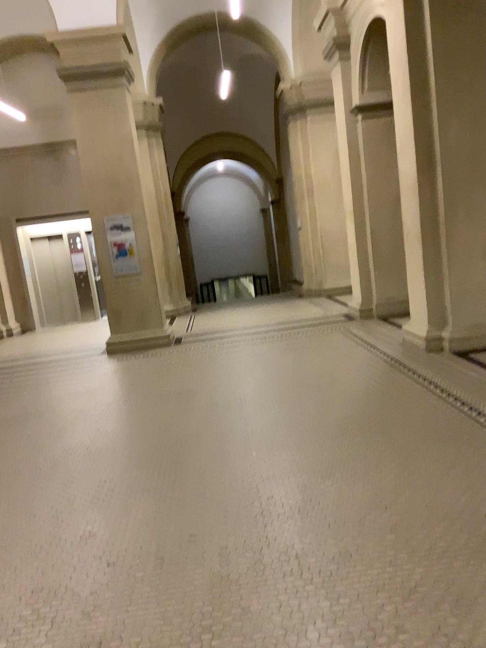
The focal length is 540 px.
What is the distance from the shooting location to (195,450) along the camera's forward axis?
12.4ft

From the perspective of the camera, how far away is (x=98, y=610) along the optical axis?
2.23 meters

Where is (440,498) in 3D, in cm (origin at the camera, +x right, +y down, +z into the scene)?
(101, 93, 274)

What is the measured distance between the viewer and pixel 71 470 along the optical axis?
12.2ft

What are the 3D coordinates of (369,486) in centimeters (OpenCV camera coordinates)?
(70, 93, 295)

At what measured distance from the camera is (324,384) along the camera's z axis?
483 cm

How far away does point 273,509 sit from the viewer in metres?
2.86

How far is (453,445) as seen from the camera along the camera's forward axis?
10.9ft

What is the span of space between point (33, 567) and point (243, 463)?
53.8 inches

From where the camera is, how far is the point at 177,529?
278 centimetres

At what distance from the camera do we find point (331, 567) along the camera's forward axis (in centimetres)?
231

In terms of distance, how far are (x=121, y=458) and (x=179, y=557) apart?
1.40 meters

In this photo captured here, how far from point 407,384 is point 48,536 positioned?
300 centimetres

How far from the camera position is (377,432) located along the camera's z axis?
364 cm

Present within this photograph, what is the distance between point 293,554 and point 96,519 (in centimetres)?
119

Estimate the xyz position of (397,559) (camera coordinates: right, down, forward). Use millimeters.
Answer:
(669, 1044, 2309)
